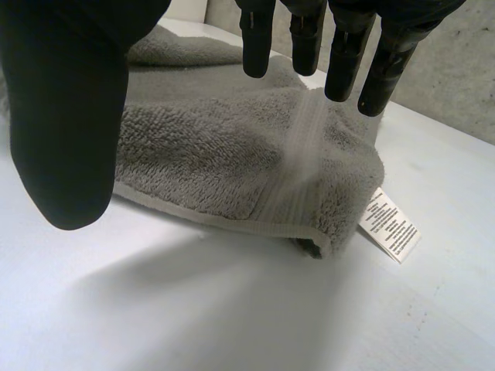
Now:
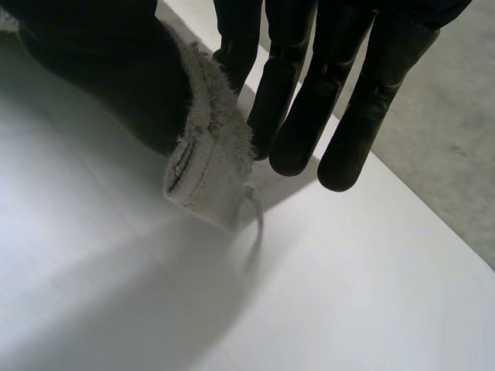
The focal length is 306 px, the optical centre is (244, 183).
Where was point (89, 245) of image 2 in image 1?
[395, 324]
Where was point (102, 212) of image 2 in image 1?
[378, 280]
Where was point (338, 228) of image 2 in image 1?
out of view
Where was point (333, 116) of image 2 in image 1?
[467, 134]
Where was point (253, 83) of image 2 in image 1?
[382, 120]
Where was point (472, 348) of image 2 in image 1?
out of view
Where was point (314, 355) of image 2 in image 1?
out of view
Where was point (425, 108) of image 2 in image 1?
out of view
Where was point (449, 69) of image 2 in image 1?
out of view
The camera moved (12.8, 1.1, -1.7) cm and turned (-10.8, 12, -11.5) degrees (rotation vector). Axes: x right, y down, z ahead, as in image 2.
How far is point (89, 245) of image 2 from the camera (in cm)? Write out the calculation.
Same point in image 1: (395, 324)
Lens distortion: small
Without the rotation = (395, 324) rotated by (10.8, -12, 11.5) degrees = (294, 270)
Parallax in x = 294 − 89 = 205 px
Pixels from centre = 294 − 244 = 50 px
Depth = (focal length × move right − pixels from centre × move ahead) / parallax = (306 × 12.8 − 50 × (-1.7)) / 205 = (3916.8 − (-85)) / 205 = 4001.8 / 205 = 19.5 cm
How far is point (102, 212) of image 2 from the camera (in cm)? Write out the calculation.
Same point in image 1: (378, 280)
Lens distortion: small
Without the rotation = (378, 280) rotated by (10.8, -12, 11.5) degrees = (289, 232)
Parallax in x = 289 − 102 = 187 px
Pixels from centre = 289 − 244 = 45 px
Depth = (focal length × move right − pixels from centre × move ahead) / parallax = (306 × 12.8 − 45 × (-1.7)) / 187 = (3916.8 − (-76.5)) / 187 = 3993.3 / 187 = 21.4 cm
